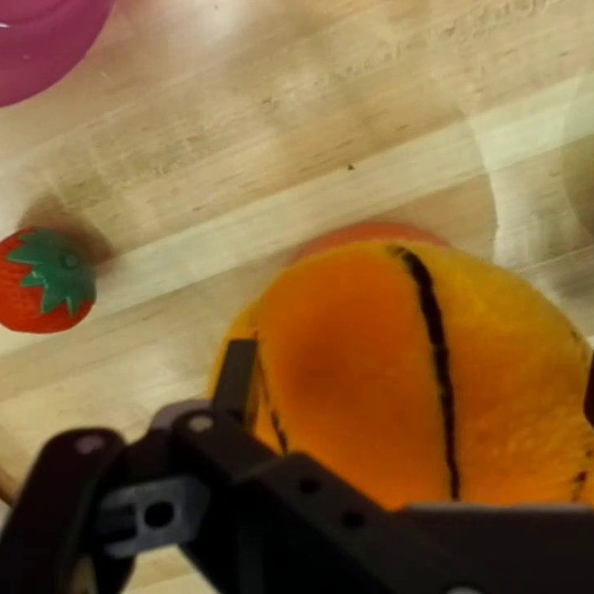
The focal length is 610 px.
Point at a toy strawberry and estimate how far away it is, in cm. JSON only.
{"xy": [40, 294], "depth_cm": 23.4}
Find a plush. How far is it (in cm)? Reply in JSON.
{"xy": [425, 360], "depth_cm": 15.3}
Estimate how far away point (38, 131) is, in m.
0.24
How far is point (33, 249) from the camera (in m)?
0.23
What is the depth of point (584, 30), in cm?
22.1
